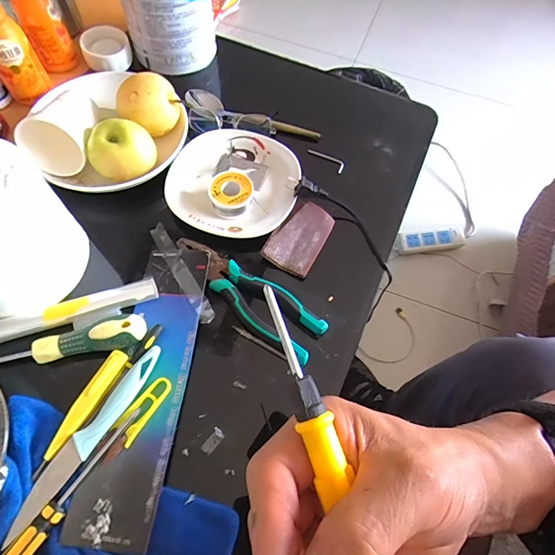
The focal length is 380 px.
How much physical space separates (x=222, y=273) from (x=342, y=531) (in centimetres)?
31.7

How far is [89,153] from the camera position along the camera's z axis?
431mm

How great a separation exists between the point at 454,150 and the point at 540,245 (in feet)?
2.96

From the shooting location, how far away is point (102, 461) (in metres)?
0.35

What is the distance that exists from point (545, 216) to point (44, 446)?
3.087ft

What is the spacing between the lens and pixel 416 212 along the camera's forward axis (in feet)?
3.97

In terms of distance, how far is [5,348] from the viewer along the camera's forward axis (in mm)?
377

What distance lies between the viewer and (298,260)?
1.461ft

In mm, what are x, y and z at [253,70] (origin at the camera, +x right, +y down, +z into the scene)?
(-37, -315, 572)

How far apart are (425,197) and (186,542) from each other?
3.545 ft

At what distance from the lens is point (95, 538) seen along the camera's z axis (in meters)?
0.32

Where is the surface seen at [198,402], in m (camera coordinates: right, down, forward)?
(-0.080, 0.126, 0.379)

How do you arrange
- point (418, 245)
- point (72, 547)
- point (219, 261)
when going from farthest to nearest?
point (418, 245)
point (219, 261)
point (72, 547)

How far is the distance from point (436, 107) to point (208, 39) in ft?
3.45

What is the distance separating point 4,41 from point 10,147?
0.648 feet

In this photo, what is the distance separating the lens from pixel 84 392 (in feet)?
1.20

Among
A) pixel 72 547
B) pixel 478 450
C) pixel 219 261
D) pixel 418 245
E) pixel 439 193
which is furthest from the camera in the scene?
pixel 439 193

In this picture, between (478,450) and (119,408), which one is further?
(119,408)

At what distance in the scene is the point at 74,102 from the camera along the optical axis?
0.45m

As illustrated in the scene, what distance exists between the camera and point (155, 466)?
1.134 feet

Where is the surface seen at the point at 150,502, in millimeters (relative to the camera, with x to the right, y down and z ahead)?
(-112, 198, 332)

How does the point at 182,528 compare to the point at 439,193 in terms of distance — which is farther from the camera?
the point at 439,193

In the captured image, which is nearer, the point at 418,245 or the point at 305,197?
the point at 305,197
